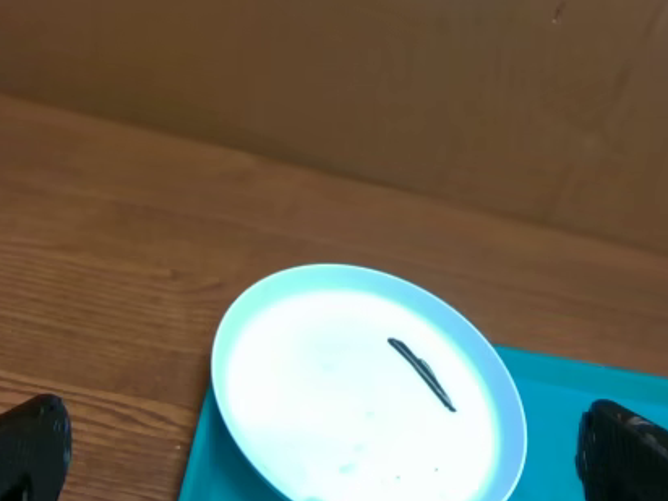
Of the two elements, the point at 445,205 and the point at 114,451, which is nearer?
the point at 114,451

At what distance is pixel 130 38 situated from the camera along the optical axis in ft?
1.769

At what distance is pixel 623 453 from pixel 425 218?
0.496 m

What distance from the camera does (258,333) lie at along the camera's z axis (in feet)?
1.051

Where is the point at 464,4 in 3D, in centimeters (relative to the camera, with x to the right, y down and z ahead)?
(12.8, -24.3, 51.3)

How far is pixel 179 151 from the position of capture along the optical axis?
0.553 meters

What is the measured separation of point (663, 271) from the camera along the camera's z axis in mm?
623

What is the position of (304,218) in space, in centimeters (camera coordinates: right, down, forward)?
(-2.9, -3.1, 50.3)

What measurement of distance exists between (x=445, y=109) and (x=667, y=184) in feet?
0.934

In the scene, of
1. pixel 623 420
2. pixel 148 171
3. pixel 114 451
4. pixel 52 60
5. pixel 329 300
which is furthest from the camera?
pixel 52 60

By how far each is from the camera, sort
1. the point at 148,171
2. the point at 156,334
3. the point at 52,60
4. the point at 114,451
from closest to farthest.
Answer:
the point at 114,451 < the point at 156,334 < the point at 148,171 < the point at 52,60

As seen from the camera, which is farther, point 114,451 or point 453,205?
point 453,205

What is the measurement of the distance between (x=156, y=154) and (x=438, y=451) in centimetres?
39.5

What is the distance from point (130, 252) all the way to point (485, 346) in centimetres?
26.2

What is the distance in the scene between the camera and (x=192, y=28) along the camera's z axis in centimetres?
53.2

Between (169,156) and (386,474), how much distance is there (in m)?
0.388

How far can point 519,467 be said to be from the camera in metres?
0.282

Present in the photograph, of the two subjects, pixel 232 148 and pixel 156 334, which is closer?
pixel 156 334

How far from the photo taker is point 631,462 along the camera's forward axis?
8.2 centimetres

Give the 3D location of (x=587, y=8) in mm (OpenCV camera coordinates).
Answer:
(250, -238, 514)

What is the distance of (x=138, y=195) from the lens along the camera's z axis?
0.461 m

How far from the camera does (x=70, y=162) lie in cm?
47.6

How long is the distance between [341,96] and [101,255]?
309 millimetres
